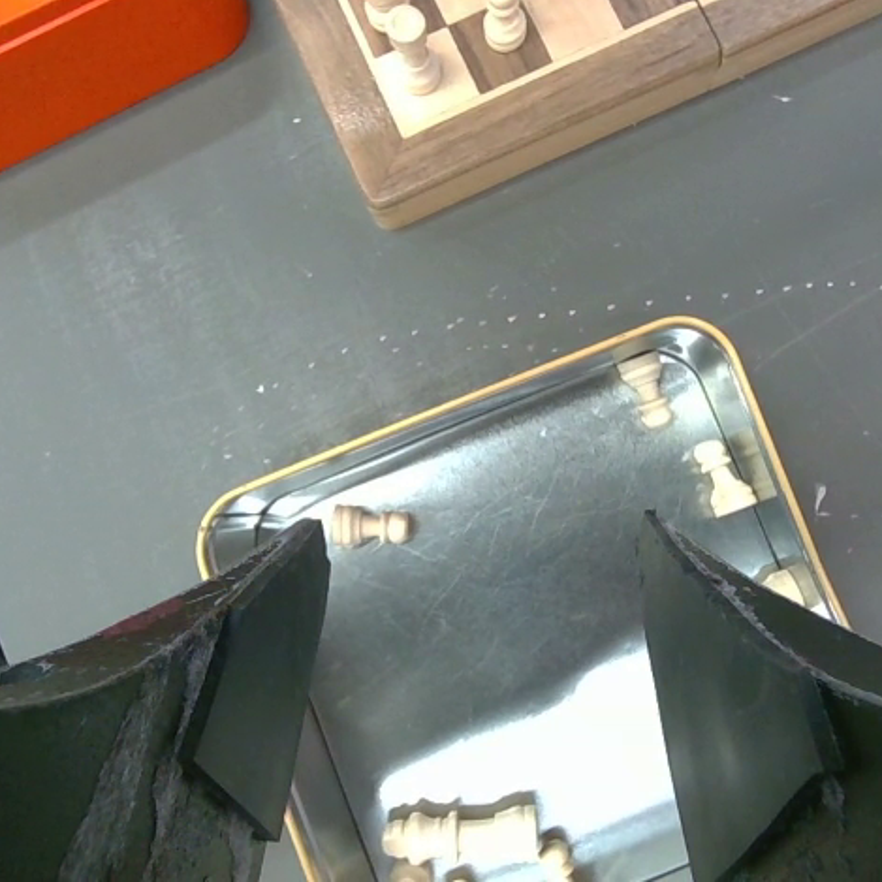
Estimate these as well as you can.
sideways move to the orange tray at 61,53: Left: 154 mm.
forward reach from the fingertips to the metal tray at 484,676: 28 mm.
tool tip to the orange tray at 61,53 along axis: 195 mm.
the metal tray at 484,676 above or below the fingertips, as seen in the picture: Below.
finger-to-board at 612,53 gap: 209 mm.
